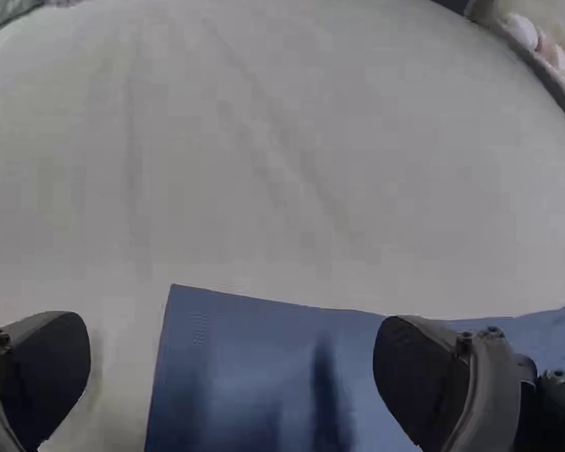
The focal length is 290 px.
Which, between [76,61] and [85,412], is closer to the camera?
[85,412]

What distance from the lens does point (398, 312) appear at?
171 millimetres

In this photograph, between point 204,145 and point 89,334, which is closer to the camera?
point 89,334

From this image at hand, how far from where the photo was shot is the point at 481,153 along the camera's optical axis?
11.35 inches

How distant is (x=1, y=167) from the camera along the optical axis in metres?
0.137

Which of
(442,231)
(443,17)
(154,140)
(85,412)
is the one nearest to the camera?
(85,412)

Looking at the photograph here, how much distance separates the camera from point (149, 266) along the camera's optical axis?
0.476 ft

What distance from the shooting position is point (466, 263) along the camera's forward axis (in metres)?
0.204

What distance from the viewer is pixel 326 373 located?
0.463 ft

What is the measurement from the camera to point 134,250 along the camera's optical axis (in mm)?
146

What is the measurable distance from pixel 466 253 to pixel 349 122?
15.0 centimetres

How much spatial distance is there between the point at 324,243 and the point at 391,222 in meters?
0.058

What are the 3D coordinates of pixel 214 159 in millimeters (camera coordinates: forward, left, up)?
(188, 45, 44)

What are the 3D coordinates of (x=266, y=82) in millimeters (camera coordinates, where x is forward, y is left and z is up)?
(245, 11, 131)

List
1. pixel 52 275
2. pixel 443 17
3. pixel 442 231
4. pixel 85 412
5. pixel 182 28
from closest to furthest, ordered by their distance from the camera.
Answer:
pixel 85 412 → pixel 52 275 → pixel 442 231 → pixel 182 28 → pixel 443 17

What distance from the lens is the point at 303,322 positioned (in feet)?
0.498

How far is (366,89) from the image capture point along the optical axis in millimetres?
282

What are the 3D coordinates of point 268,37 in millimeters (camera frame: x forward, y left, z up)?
(292, 9, 218)

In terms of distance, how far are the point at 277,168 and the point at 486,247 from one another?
0.635 feet

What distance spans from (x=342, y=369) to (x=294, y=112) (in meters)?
0.194

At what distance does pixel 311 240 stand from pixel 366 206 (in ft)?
0.174

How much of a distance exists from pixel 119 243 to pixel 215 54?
0.212 meters
